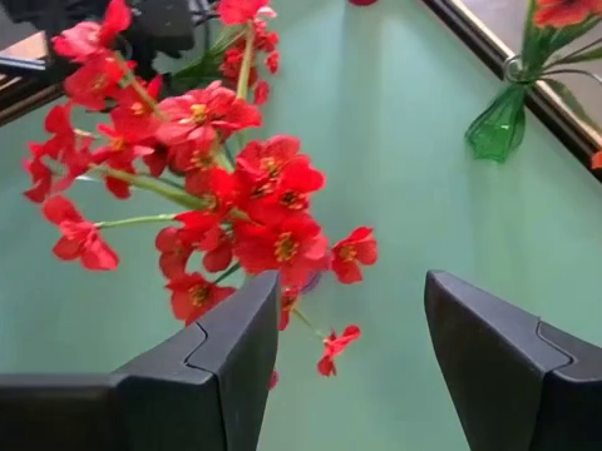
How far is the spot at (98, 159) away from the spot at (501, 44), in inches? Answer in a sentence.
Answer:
Measured in 3D, the distance from the spot at (98, 159) to the spot at (501, 44) is 20.5 in.
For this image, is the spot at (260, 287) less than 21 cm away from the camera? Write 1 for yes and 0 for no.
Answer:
1
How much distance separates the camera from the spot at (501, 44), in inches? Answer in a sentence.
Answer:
The distance from the camera to the spot at (501, 44) is 20.4 in.
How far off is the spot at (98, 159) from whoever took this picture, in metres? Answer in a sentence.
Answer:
Measured from the camera, the spot at (98, 159) is 0.216 m away.
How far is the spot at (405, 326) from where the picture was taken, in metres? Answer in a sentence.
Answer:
Looking through the camera, the spot at (405, 326) is about 0.428 m away.
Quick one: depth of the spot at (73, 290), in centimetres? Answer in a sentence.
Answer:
The depth of the spot at (73, 290) is 52.7 cm.
